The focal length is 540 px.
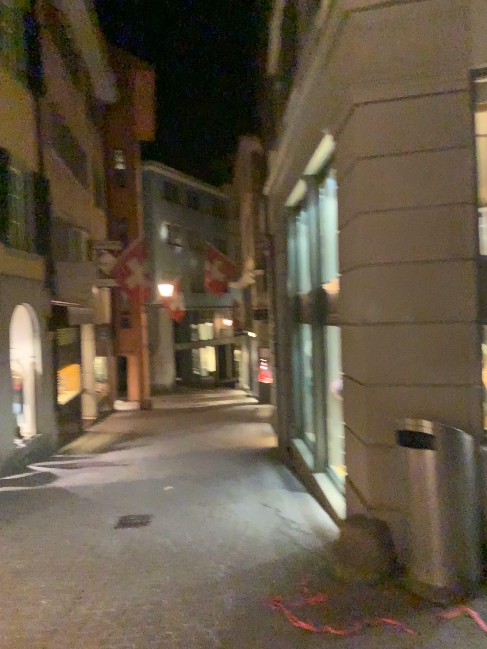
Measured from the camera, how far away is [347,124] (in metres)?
4.27

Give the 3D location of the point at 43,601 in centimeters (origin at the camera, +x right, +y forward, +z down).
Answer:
(-147, 398, 209)

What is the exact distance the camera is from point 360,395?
4391 millimetres

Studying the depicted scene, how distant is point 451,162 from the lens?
4.00m

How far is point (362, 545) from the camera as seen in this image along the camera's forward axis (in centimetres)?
399

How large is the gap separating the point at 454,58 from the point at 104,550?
5.05 meters

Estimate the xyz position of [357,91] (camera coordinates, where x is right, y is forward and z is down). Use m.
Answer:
(0.90, 4.22, -1.77)

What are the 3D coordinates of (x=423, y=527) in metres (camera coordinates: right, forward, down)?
(1.20, 3.58, 1.39)

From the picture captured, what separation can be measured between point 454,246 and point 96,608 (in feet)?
12.1

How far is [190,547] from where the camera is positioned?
4.95 m

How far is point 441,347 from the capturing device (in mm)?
4051

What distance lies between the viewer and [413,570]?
3693 millimetres

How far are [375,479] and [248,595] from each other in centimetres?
130

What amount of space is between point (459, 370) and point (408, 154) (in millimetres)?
1669

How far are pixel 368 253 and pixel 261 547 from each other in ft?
9.01

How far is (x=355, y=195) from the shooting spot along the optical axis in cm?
424

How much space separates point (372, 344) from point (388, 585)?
5.73ft

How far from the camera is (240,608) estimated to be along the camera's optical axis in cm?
368
